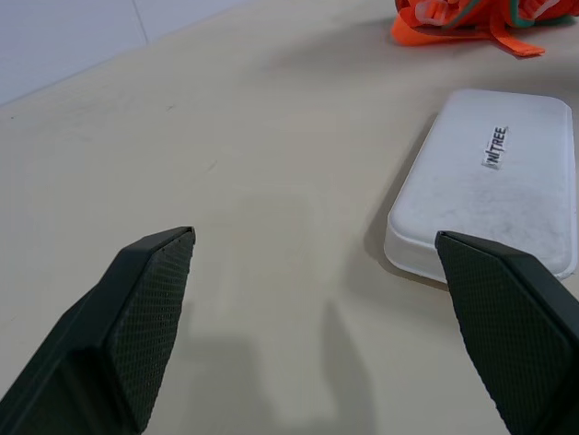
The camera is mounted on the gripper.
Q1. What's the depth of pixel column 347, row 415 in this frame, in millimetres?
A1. Pixel column 347, row 415 sits about 137 mm away.

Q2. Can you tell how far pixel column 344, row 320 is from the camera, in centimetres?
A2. It's about 16.9 cm away.

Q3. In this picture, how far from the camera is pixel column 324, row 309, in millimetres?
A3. 174 mm or so.

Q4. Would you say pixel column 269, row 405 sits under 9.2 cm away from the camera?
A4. No.

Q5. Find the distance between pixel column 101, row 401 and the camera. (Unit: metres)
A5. Approximately 0.060 m.

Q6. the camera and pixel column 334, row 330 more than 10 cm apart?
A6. Yes.

